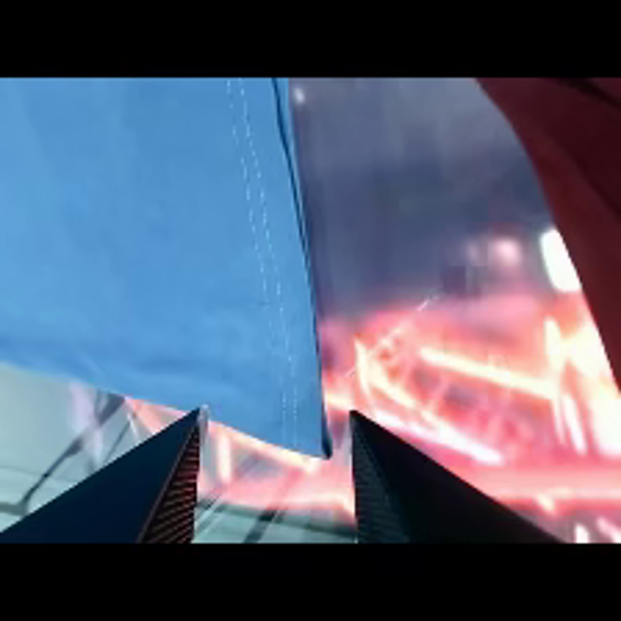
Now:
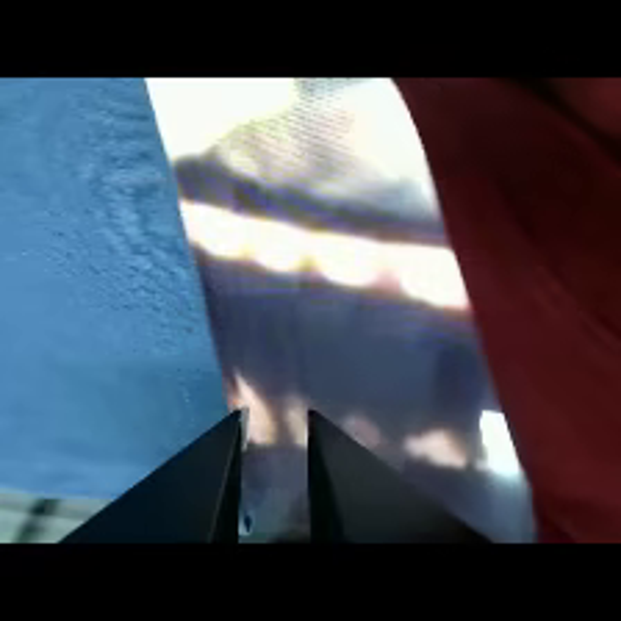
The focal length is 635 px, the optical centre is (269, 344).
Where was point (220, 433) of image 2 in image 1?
on the gripper
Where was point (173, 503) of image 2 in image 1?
on the gripper
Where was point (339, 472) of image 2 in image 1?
on the gripper
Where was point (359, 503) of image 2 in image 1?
on the gripper
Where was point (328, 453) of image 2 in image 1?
on the gripper
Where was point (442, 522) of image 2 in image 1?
on the gripper
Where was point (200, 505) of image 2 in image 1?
on the gripper
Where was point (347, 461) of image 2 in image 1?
on the gripper
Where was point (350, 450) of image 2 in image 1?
on the gripper
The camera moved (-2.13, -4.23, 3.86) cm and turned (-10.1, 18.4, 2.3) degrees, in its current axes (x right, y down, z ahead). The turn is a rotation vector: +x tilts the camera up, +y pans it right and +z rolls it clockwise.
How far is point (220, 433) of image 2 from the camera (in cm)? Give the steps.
In image 1: it moves with the camera, so can't triangulate
Depth: about 17.6 cm
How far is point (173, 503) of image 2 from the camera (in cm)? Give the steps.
In image 1: it moves with the camera, so can't triangulate
Depth: about 13.4 cm
